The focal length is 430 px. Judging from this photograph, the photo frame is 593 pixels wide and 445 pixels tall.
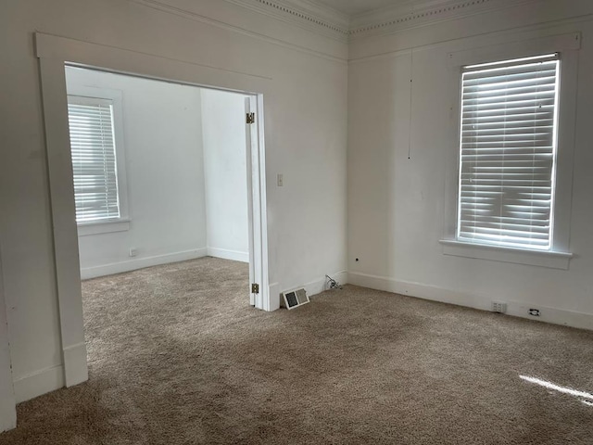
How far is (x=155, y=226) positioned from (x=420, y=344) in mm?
4374

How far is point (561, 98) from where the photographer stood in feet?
11.8

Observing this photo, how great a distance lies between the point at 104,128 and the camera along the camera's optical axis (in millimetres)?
5777

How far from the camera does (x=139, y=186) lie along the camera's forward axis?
618 cm

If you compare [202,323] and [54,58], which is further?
[202,323]

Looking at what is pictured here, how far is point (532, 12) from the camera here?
3699 millimetres

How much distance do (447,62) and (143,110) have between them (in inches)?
164

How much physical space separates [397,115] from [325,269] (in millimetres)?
1859

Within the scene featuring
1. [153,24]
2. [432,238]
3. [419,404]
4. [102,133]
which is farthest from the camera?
[102,133]

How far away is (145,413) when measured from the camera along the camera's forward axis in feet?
8.29

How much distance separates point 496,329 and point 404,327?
770mm

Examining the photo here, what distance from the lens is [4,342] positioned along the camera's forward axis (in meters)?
2.38

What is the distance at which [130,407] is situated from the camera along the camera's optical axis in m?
2.59

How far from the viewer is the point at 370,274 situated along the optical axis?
16.4 ft

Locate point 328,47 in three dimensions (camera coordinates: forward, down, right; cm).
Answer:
(469, -190, 35)

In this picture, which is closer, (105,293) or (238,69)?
(238,69)

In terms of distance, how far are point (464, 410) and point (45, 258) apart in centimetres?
270

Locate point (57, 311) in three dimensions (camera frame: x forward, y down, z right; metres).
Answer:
(2.79, 0.57, -1.54)

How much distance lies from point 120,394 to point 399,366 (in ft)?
6.15

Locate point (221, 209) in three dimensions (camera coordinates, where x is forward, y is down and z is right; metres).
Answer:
(6.80, -0.21, -1.18)

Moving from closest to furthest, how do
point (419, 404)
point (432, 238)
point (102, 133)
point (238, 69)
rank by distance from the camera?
point (419, 404) → point (238, 69) → point (432, 238) → point (102, 133)

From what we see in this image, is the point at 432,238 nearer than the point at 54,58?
No

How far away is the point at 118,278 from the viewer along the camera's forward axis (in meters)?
5.63
